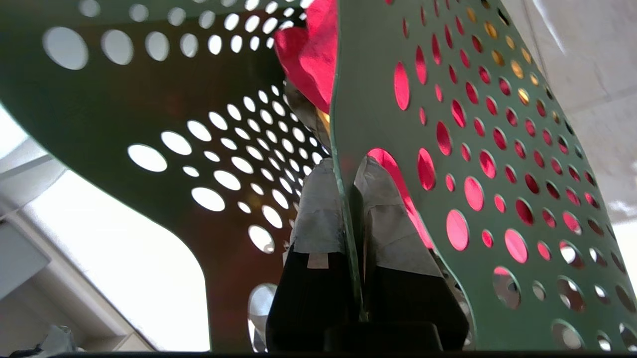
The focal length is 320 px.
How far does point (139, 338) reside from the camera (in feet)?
5.881

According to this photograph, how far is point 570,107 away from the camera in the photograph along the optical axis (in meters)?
0.482

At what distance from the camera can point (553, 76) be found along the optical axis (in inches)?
18.63
